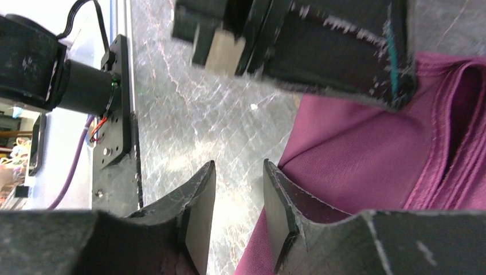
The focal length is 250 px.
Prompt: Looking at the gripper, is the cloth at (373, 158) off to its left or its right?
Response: right

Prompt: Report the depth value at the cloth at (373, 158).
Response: 4.7 inches

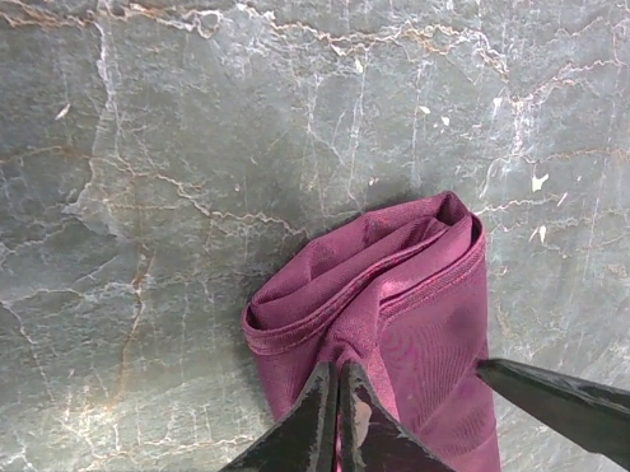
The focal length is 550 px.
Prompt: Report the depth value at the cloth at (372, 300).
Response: 6.3 inches

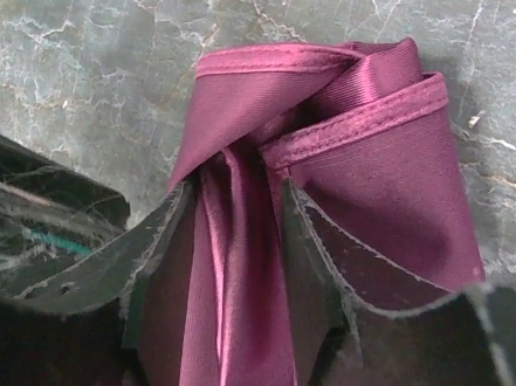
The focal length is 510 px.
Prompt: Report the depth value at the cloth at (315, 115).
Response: 5.6 inches

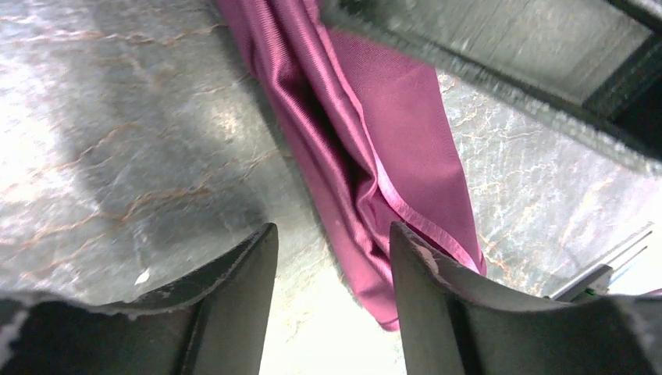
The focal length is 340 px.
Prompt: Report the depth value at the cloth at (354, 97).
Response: 5.6 inches

